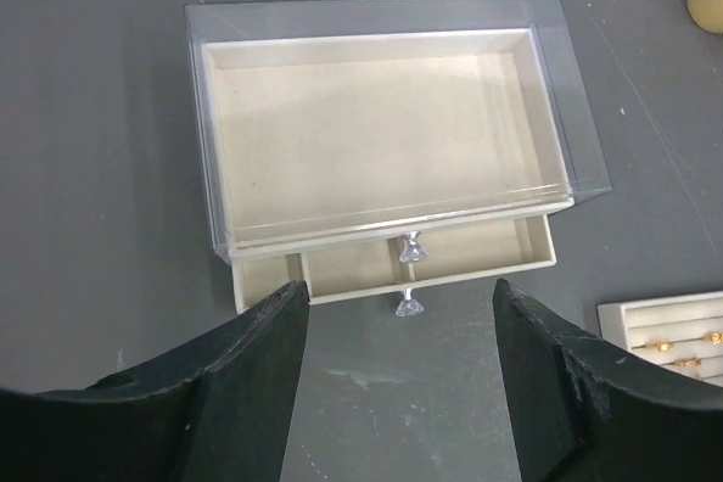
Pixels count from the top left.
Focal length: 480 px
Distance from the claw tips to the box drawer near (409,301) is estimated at 7.4 inches.
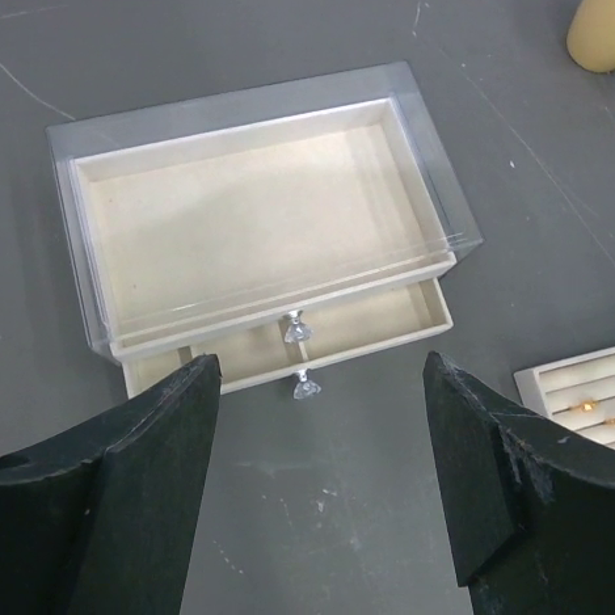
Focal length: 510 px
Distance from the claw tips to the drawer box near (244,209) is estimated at 9.1 inches.
